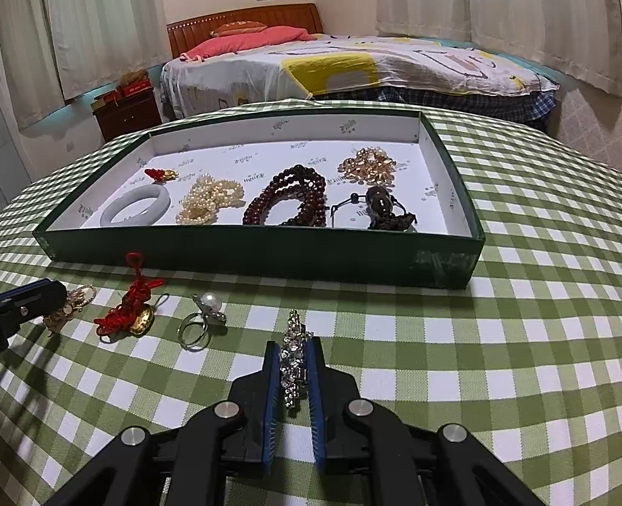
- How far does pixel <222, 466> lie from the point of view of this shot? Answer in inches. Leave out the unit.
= 2.2
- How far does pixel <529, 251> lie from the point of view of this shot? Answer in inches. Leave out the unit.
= 6.5
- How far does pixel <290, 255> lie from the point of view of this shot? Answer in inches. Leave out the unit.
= 5.9
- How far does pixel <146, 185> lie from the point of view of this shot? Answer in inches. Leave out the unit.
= 10.1
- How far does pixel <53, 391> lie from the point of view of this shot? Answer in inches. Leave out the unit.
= 4.4
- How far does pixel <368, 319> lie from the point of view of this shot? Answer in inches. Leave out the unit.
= 5.5
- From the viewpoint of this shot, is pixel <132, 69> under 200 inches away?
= Yep
